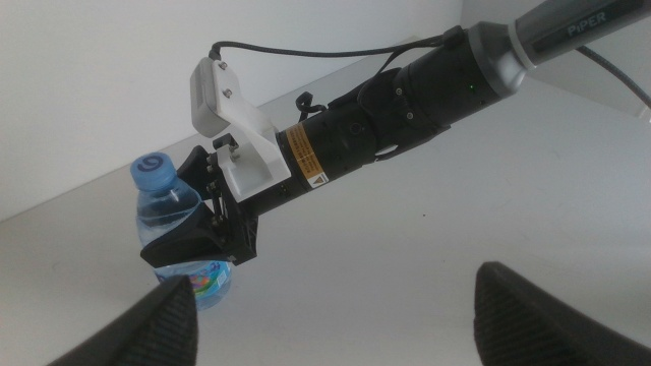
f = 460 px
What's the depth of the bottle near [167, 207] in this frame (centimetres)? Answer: 34.5 cm
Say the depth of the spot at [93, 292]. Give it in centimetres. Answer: 46.1 cm
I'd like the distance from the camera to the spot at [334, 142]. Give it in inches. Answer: 13.3 in
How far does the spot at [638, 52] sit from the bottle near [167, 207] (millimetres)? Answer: 713 mm
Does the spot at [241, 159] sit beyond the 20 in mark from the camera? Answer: no
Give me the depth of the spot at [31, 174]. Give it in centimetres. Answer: 53.3 cm
